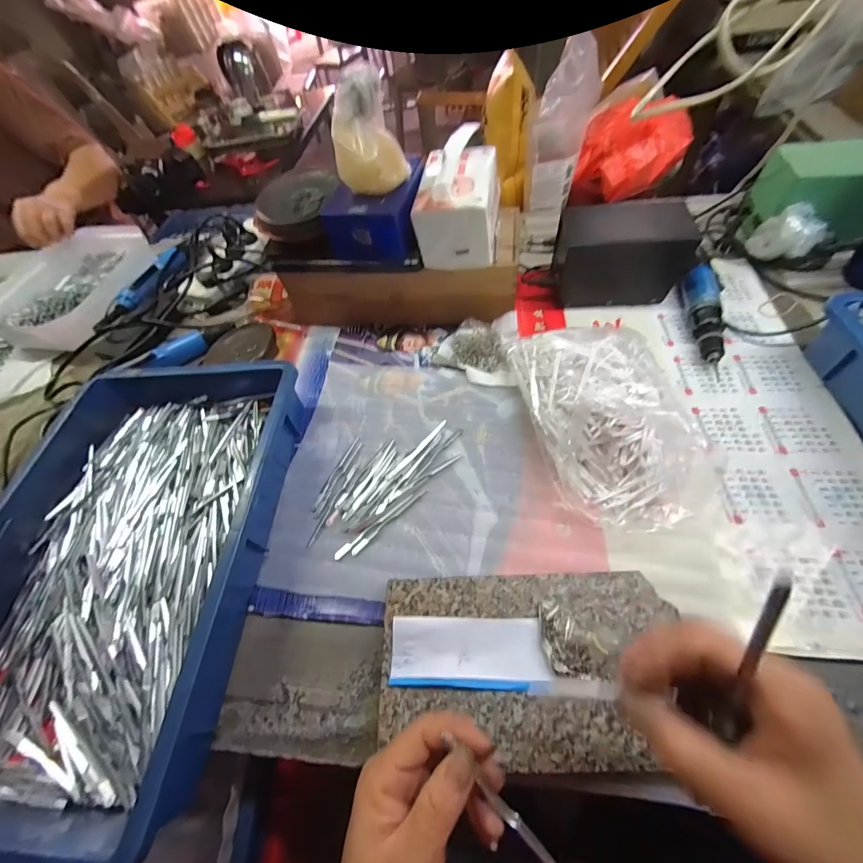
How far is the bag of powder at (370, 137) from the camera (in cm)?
38.5
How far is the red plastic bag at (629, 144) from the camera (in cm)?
66.7
